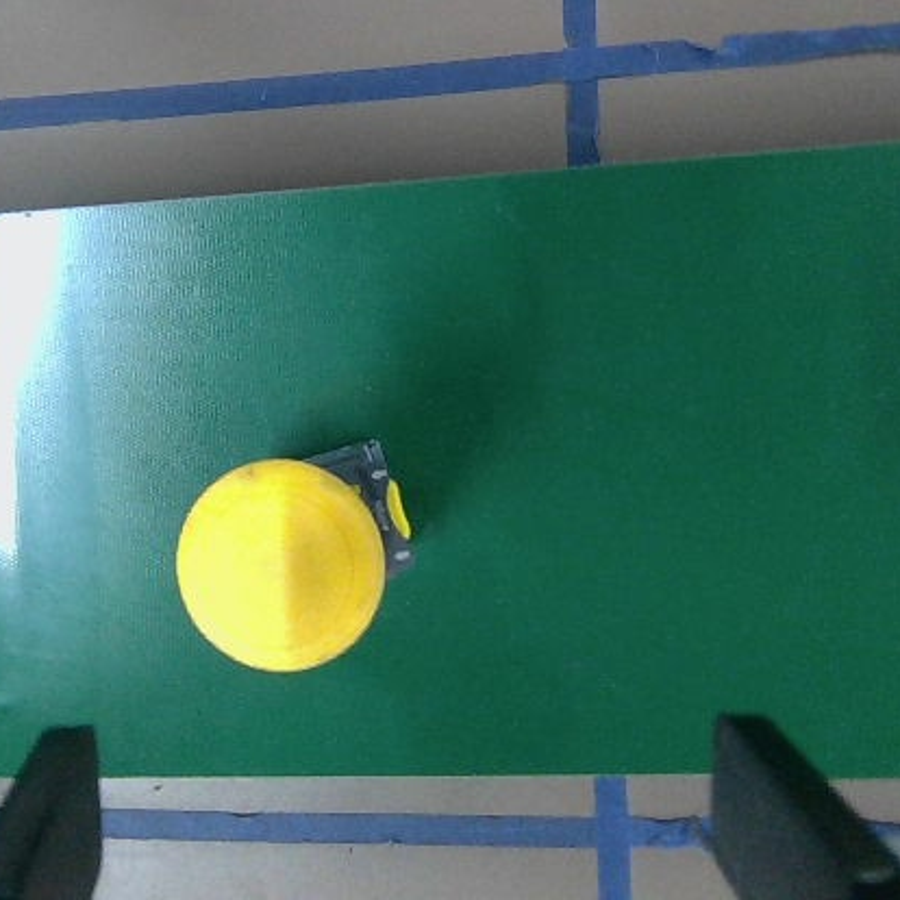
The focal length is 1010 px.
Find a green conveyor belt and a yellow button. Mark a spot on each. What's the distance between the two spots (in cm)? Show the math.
Green conveyor belt: pixel (690, 405), depth: about 24.4 cm
Yellow button: pixel (279, 568), depth: about 20.0 cm
Gap in the image plane: about 10.2 cm
Depth gap = 24.4 - 20.0 = 4.4 cm
Total distance = sqrt(gap in the image plane^2 + depth gap^2) = sqrt(10.2^2 + 4.4^2) = 11.1 cm
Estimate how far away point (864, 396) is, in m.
0.239
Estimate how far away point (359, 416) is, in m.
0.256
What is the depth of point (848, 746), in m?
0.240
